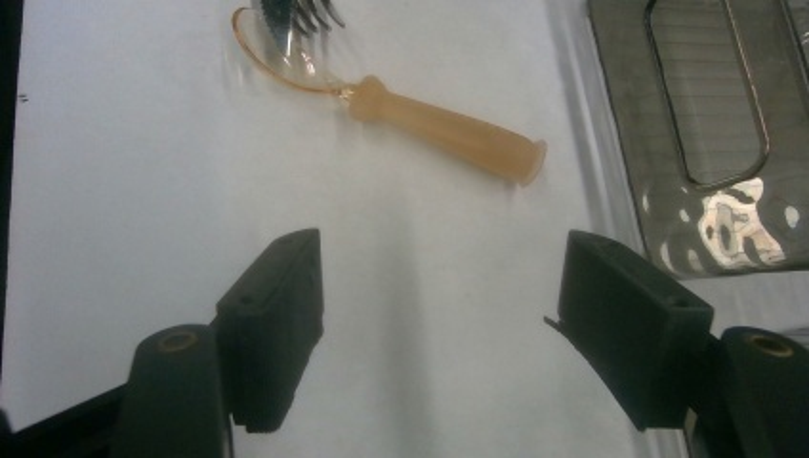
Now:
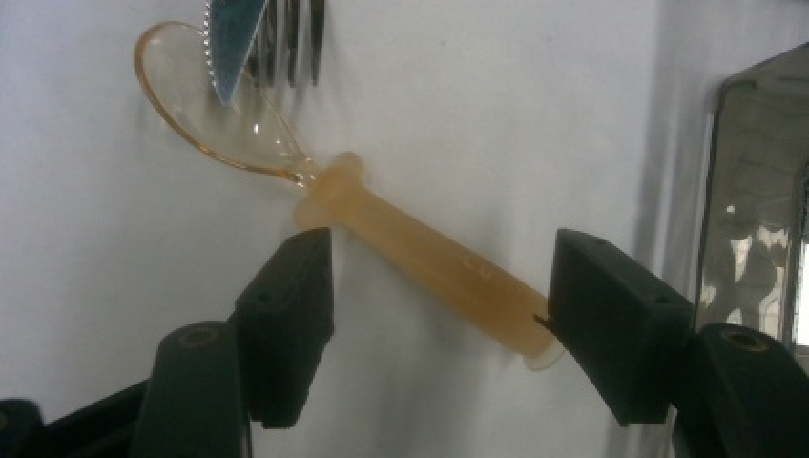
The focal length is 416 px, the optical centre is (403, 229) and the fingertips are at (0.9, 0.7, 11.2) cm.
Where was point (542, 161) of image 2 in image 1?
[492, 64]
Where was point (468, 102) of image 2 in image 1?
[433, 36]
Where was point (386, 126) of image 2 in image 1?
[387, 57]
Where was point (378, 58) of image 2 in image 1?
[368, 19]
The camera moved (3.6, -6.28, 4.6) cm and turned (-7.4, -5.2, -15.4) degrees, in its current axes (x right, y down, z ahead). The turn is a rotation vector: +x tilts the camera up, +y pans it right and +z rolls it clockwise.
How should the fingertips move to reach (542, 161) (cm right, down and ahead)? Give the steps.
Match in image 1: (492, 64)
Lens distortion: small
Without the rotation = (492, 64) rotated by (7.4, 5.2, 15.4) degrees = (591, 31)
Disparity in y = 31 − 161 = -130 px
Pixels from centre = 31 − 229 = -198 px
Depth = (focal length × move down − pixels from centre × move ahead) / disparity = (416 × (-6.28) − (-198) × 4.6) / (-130) = (-2612.48 − (-910.8)) / (-130) = -1701.68 / (-130) = 13.1 cm
Right of the camera = (x − centre x) × depth / focal length = (542 − 403) × 13.1 / 416 = 4.4 cm
Down from the camera = (y − centre y) × depth / focal length = (161 − 229) × 13.1 / 416 = -2.1 cm
Offset = (right, down, depth) − fingertips = (4.4, -2.1, 13.1) − (0.9, 0.7, 11.2) = (3.5, -2.8, 1.9) cm
Between the fingers? no
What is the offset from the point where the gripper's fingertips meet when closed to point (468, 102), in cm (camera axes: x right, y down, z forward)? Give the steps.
Match in image 1: (433, 36)
Lens distortion: small
Without the rotation = (433, 36) rotated by (7.4, 5.2, 15.4) degrees = (537, -15)
Disparity in y = -15 − 102 = -117 px
Pixels from centre = -15 − 229 = -244 px
Depth = (focal length × move down − pixels from centre × move ahead) / disparity = (416 × (-6.28) − (-244) × 4.6) / (-117) = (-2612.48 − (-1122.4)) / (-117) = -1490.08 / (-117) = 12.7 cm
Right of the camera = (x − centre x) × depth / focal length = (468 − 403) × 12.7 / 416 = 2.0 cm
Down from the camera = (y − centre y) × depth / focal length = (102 − 229) × 12.7 / 416 = -3.9 cm
Offset = (right, down, depth) − fingertips = (2.0, -3.9, 12.7) − (0.9, 0.7, 11.2) = (1.1, -4.6, 1.5) cm
Between the fingers? no
